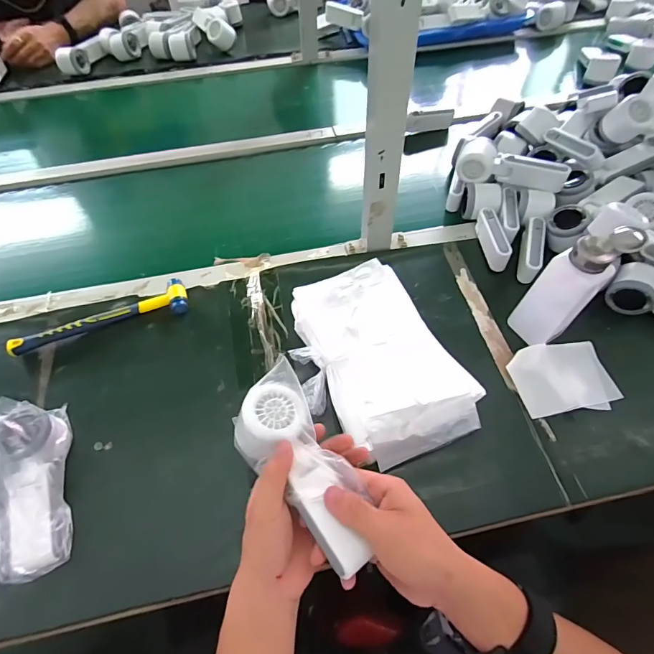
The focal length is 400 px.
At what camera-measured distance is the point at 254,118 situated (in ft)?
5.59

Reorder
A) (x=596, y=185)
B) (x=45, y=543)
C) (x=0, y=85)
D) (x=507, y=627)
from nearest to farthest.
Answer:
1. (x=507, y=627)
2. (x=45, y=543)
3. (x=596, y=185)
4. (x=0, y=85)

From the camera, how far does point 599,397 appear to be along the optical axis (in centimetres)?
50.9

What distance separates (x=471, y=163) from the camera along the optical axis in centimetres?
65.4

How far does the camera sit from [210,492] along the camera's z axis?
50.6 cm

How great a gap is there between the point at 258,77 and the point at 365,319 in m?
1.41

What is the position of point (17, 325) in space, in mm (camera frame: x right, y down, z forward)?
(-460, -2, 595)

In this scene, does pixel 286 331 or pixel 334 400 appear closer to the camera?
pixel 334 400

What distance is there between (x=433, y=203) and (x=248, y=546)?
688 mm

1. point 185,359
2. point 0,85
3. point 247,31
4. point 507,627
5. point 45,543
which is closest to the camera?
point 507,627

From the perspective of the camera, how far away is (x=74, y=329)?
567 millimetres

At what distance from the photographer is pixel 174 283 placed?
0.61 m

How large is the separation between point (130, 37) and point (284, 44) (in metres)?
0.43

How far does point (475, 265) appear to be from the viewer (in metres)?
0.65

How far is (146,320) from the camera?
0.58 m

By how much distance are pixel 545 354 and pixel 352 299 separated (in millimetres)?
265

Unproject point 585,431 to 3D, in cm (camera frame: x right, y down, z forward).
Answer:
(32.0, 12.9, 49.3)

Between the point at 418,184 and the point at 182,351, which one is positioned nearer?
the point at 182,351

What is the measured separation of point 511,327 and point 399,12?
40.3 cm

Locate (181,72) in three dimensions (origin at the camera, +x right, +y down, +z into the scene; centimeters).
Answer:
(-36.6, -64.2, 100.6)

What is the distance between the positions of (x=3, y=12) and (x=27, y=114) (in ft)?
1.53

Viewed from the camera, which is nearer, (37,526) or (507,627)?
(507,627)

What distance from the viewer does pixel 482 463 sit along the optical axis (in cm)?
47.7
